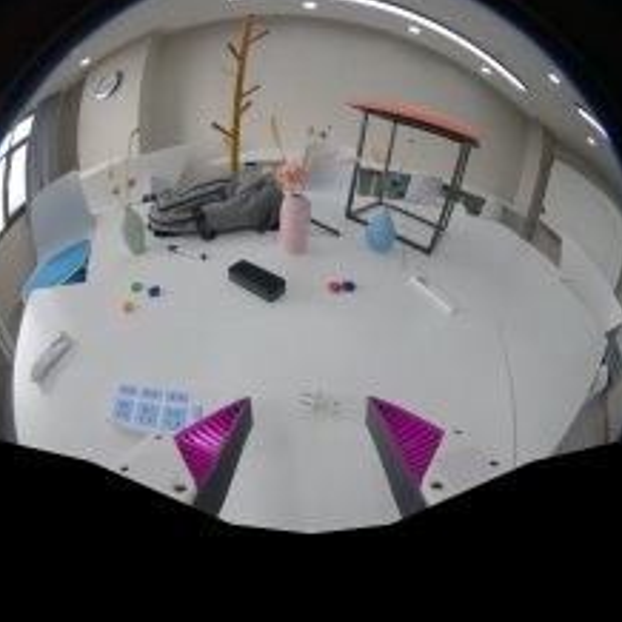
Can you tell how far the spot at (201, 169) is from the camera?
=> 221 cm
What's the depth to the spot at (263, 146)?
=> 219 cm
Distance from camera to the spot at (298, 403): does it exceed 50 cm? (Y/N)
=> N
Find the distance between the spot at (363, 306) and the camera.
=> 53 cm
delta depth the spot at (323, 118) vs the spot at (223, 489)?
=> 193 cm
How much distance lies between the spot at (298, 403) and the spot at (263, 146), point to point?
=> 267 cm
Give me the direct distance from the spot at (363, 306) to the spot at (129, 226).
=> 67 cm
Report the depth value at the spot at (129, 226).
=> 54 cm
